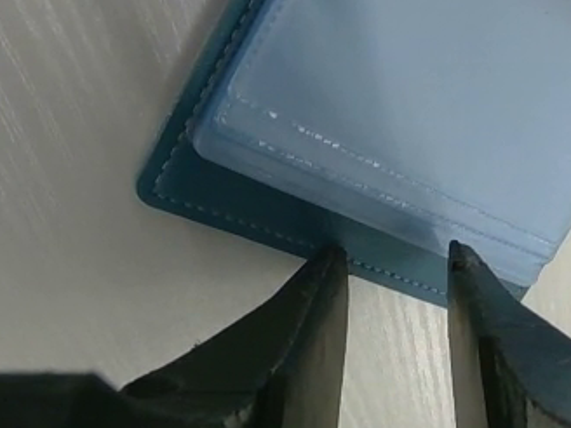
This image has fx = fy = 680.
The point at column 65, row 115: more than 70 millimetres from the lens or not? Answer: Yes
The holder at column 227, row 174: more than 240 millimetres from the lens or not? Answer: No
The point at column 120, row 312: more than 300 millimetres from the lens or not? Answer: No
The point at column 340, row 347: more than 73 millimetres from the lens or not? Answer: Yes
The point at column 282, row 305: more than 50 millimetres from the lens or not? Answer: Yes
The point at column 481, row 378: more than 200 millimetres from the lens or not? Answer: No
